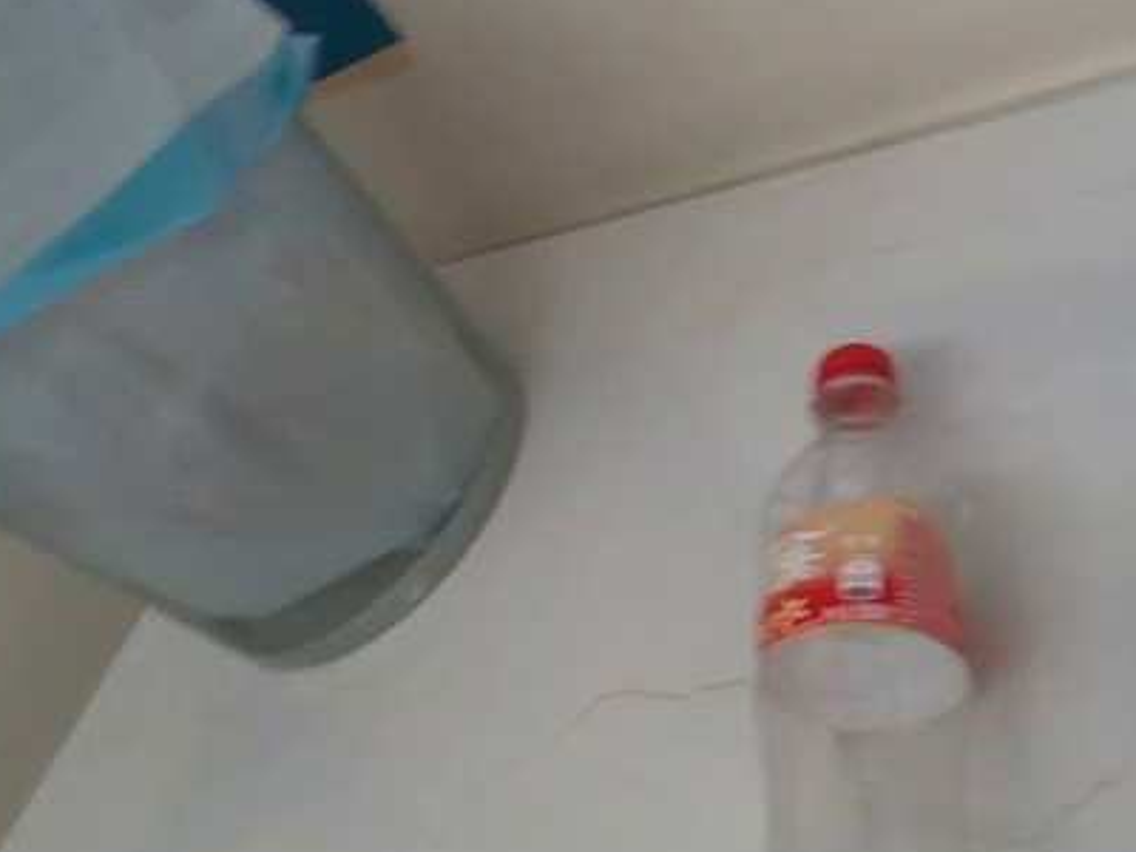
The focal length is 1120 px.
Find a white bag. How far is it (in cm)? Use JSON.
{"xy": [21, 151], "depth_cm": 35.4}
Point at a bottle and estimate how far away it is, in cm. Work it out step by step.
Position in the image: (864, 748)
Edges: (759, 717), (961, 717)
Span in the image = 961 − 759 = 202 px
True span ≈ 5.9 cm
Distance from the camera = focal length × true span ÷ span in the image = 1120 × 5.9 ÷ 202 = 32.7 cm
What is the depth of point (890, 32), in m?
0.506
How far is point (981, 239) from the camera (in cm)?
45.2
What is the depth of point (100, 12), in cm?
36.5
